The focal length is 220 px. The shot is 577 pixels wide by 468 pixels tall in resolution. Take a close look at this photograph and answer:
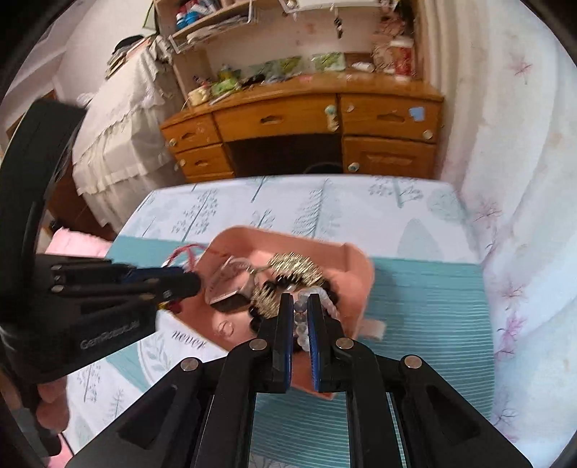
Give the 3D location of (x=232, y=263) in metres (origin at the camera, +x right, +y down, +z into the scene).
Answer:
(-0.076, 0.018, 0.253)

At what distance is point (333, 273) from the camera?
9.47 inches

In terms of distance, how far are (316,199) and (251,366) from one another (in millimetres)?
285

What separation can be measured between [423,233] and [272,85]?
34.47 inches

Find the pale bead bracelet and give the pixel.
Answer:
(330,301)

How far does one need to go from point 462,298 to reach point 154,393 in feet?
0.875

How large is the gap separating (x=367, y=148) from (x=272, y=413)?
0.794 metres

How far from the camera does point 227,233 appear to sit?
0.251 metres

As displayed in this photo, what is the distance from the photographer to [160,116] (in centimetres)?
86.9

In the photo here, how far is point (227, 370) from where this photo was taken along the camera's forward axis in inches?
2.49

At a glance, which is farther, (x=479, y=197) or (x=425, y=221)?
(x=479, y=197)

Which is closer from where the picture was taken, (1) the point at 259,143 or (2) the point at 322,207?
(2) the point at 322,207

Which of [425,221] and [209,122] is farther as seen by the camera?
[209,122]

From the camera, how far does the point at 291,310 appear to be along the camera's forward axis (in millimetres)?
108

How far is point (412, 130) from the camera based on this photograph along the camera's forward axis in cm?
59.5

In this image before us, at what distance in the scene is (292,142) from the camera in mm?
779

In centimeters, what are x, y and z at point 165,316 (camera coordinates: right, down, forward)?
(-17.2, 9.0, 24.2)

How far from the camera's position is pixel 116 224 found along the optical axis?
141.9 cm
